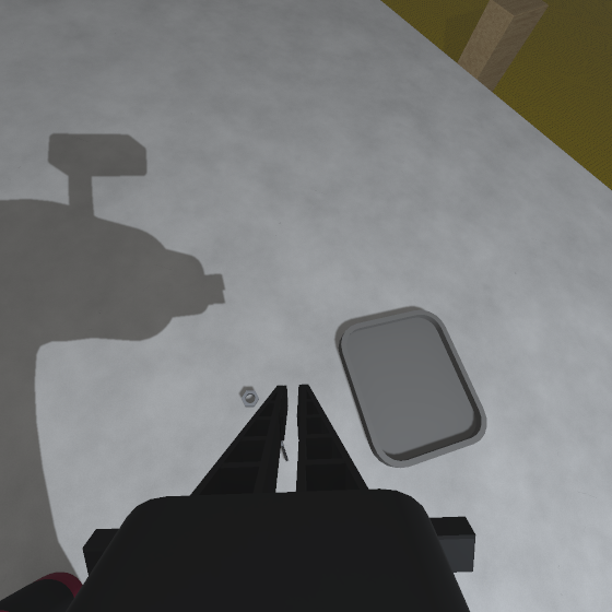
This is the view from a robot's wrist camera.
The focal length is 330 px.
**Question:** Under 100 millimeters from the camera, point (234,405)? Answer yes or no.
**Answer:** No.

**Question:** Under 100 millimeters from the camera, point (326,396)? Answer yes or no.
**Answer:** No.

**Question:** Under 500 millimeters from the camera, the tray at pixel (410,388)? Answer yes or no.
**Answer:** Yes.

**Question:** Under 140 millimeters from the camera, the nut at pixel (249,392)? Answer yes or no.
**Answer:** No.

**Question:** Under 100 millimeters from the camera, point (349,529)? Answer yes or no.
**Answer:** Yes.

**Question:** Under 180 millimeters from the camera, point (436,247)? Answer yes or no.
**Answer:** No.

